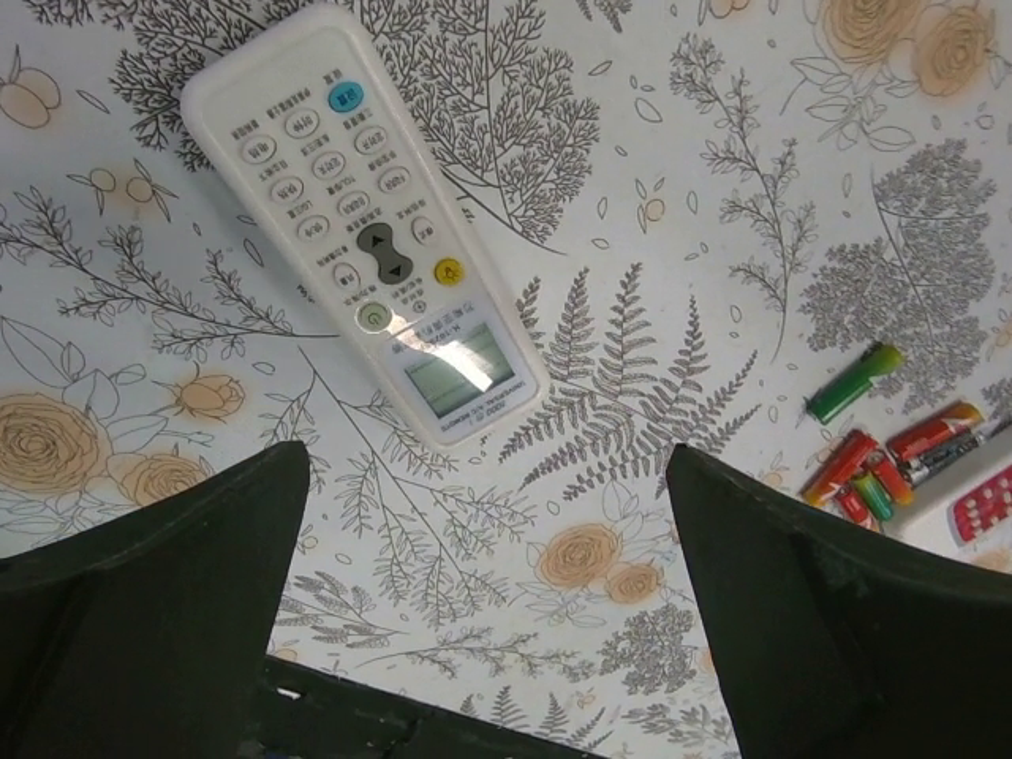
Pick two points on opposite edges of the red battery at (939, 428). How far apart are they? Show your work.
Actual size: about 4.4 cm
Edges: (894, 454), (976, 409)
Size in pixels = sqrt((976 - 894)^2 + (454 - 409)^2) = 94 px
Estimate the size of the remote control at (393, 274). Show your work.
Actual size: about 12.8 cm
Edges: (253, 40), (487, 431)
Size in pixels = sqrt((487 - 253)^2 + (431 - 40)^2) = 456 px
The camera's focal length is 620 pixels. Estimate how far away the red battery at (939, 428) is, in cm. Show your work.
Distance from the camera = focal length * actual size / size in pixels = 620 * 4.4 / 94 = 29.0 cm
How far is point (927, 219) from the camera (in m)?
0.24
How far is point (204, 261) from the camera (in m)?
0.18
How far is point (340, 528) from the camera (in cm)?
24.5
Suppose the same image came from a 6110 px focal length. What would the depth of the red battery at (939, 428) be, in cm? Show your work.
Distance from the camera = focal length * actual size / size in pixels = 6110 * 4.4 / 94 = 286.0 cm
